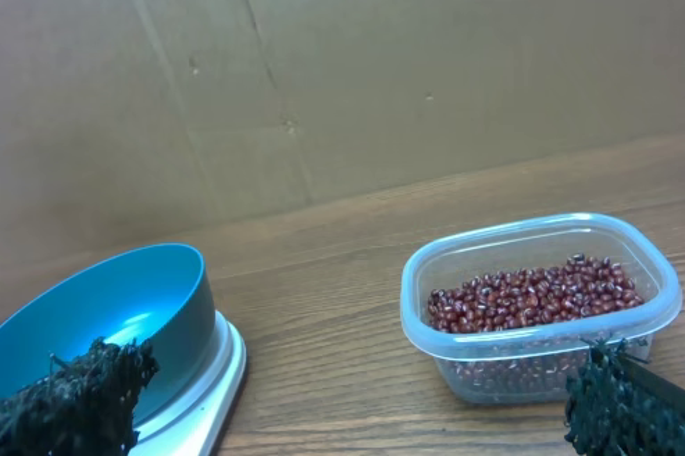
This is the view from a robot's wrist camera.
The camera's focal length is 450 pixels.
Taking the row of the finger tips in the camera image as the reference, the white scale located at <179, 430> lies below it.
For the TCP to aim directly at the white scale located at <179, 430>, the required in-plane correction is 13 centimetres left and 20 centimetres down.
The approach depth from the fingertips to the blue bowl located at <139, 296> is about 26 centimetres.
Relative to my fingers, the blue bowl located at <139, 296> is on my left.
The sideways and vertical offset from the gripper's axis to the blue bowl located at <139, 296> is 20 centimetres left and 17 centimetres down.
